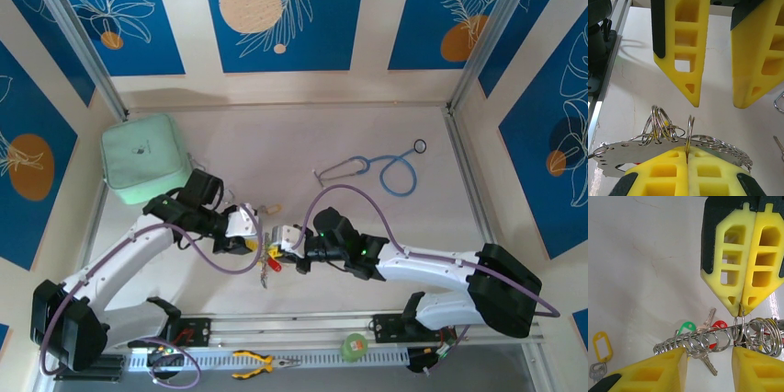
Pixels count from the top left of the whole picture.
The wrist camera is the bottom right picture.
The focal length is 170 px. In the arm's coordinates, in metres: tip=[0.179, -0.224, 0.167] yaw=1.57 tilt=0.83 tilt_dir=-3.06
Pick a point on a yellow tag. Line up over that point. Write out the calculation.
Yellow tag: pixel (599, 339)
Where the gripper would land: (719, 358)
Gap right in the image ~ -0.183 m
Gap up in the image ~ 0.029 m
Image right, in the arm's axes = (cos(yaw), sin(yaw)) = (cos(1.57), sin(1.57)) = (0.001, 1.000)
Image up, in the arm's axes = (-sin(yaw), cos(yaw)) = (-1.000, 0.001)
Move = gap right * image right + gap up * image up = -0.183 * (0.001, 1.000) + 0.029 * (-1.000, 0.001) = (-0.029, -0.183) m
Goal = tip + move = (0.179, -0.224) + (-0.029, -0.183) = (0.150, -0.407) m
Length of the move = sqrt((-0.029)**2 + (-0.183)**2) = 0.185 m
Lined up before the move (within 0.02 m)? 0.185 >= 0.02, so no
